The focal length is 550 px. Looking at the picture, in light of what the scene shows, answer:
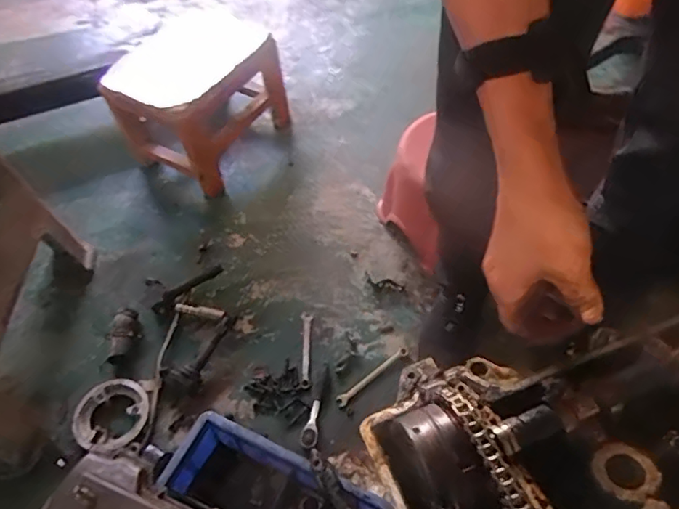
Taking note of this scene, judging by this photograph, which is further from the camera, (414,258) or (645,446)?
(414,258)

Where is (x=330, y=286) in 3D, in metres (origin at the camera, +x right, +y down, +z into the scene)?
(-0.016, 0.062, 1.061)

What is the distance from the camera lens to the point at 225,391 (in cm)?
93.5

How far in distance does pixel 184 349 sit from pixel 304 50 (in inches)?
35.36

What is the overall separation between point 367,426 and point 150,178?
1.01 m

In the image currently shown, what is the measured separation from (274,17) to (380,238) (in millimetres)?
816

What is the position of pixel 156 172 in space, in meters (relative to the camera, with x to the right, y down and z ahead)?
(-0.411, -0.184, 1.261)

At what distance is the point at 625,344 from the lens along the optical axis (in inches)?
16.04

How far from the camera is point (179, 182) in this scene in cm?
124.4

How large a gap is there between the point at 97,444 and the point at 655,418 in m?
0.82

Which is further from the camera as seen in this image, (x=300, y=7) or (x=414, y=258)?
(x=300, y=7)

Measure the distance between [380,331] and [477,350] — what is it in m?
0.17

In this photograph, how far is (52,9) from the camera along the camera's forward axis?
1627 mm

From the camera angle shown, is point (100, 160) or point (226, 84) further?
point (100, 160)

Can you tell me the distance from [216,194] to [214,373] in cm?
42.2

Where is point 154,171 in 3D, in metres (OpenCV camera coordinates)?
(-0.417, -0.186, 1.263)

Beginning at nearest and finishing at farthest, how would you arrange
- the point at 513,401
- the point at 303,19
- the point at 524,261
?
the point at 524,261
the point at 513,401
the point at 303,19

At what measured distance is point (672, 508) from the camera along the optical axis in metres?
0.32

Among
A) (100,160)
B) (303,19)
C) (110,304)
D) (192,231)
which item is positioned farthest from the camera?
(303,19)

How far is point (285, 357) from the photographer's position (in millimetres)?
967

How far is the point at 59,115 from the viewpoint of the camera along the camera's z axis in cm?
127.7

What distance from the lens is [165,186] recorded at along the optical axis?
123.6 centimetres

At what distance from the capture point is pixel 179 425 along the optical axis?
2.909 feet
